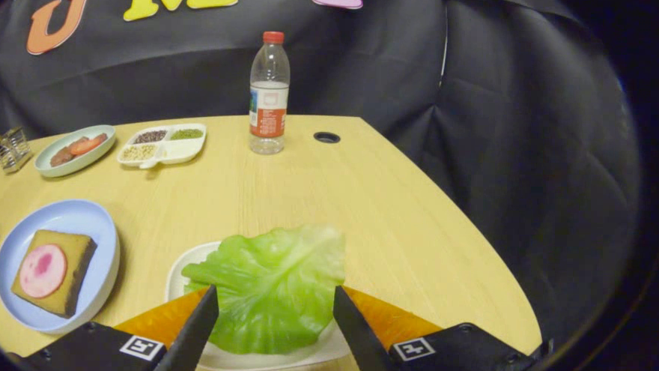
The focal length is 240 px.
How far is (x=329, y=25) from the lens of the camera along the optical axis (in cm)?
59.1

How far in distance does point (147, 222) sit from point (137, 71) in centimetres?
60.9

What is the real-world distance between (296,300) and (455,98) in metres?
0.839

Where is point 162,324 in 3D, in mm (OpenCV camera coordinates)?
(-74, 77, 74)

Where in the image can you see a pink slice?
[43, 270]

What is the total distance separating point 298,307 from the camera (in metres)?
0.148

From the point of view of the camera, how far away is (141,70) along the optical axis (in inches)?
18.36

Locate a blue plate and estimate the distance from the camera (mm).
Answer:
(99,225), 173 mm

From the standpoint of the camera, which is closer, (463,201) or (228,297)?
(228,297)

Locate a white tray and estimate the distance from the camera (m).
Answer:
[250, 360], 0.120 m

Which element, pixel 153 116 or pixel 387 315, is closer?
pixel 387 315

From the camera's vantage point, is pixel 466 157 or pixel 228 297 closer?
pixel 228 297

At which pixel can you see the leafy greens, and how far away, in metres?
(273, 288), 0.152 metres

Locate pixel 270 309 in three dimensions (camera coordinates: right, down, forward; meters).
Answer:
(-0.036, 0.097, 0.140)

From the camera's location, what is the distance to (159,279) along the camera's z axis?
164 millimetres

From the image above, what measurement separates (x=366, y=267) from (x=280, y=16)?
748 millimetres

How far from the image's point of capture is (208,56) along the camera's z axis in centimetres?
53.6

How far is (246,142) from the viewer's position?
43.8 cm

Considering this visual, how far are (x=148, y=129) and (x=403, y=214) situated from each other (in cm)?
52.9

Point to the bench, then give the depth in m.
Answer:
(399, 211), 0.322 m

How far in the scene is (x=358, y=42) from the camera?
65.3cm

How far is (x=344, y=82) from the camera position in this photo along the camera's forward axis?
733 millimetres
